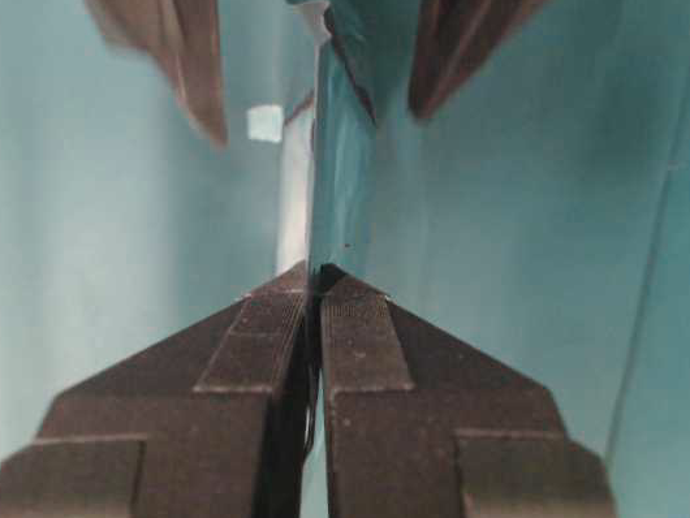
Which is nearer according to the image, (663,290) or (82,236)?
(82,236)

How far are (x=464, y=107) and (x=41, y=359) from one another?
18.2 centimetres

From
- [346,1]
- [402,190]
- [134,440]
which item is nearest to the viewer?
[134,440]

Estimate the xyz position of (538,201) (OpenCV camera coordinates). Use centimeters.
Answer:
(7.2, -2.2, 31.6)

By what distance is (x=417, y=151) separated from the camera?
30.1 cm

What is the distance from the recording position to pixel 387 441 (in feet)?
0.266

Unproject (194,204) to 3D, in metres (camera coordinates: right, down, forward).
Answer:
(-0.053, -0.019, 0.299)

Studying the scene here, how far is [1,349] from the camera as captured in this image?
0.312 m

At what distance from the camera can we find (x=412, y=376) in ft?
0.313

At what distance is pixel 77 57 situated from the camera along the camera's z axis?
27.3cm

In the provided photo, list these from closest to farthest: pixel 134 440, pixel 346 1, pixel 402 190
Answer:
pixel 134 440 → pixel 346 1 → pixel 402 190

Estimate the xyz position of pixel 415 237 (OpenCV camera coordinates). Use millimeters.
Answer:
(26, -8, 316)

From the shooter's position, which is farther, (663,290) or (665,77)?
(663,290)

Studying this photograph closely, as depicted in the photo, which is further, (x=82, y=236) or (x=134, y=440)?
(x=82, y=236)

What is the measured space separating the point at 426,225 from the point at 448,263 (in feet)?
0.061

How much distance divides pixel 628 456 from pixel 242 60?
24.1 centimetres

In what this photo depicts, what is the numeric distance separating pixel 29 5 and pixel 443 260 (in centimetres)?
16.9

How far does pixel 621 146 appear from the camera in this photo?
31.0cm

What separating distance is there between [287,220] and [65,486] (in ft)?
0.756

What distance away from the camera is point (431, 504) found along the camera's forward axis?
78 mm

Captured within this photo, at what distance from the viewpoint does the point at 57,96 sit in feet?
0.909

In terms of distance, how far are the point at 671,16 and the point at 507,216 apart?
0.290 ft

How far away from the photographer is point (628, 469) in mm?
379
